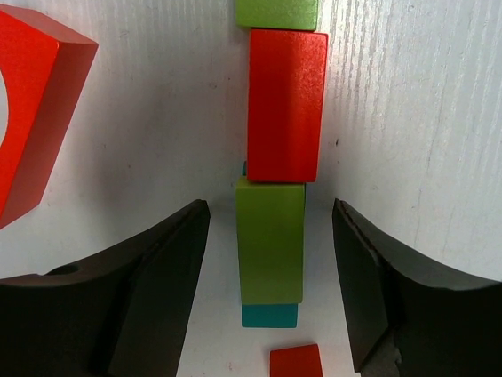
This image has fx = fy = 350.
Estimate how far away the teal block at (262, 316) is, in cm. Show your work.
True size ≈ 2.4 cm
Opposite edges: (242, 316), (297, 316)
Size in the image = 297 - 242 = 55 px
Depth = focal length * true size / size in the image = 350 * 2.4 / 55 = 15.3 cm
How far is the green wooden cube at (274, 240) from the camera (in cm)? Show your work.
True size ≈ 2.4 cm
Opposite edges: (238, 240), (303, 240)
Size in the image = 303 - 238 = 65 px
Depth = focal length * true size / size in the image = 350 * 2.4 / 65 = 12.9 cm
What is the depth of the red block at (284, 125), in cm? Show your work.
True size ≈ 4.9 cm
Opposite edges: (282, 182), (289, 31)
Size in the image = sqrt((289 - 282)^2 + (182 - 31)^2) = 151 px
Depth = focal length * true size / size in the image = 350 * 4.9 / 151 = 11.4 cm
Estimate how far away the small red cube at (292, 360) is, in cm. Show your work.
True size ≈ 2.5 cm
Opposite edges: (270, 360), (320, 360)
Size in the image = 320 - 270 = 50 px
Depth = focal length * true size / size in the image = 350 * 2.5 / 50 = 17.5 cm
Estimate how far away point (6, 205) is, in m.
0.123
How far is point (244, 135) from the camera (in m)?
0.141
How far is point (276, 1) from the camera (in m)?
0.103
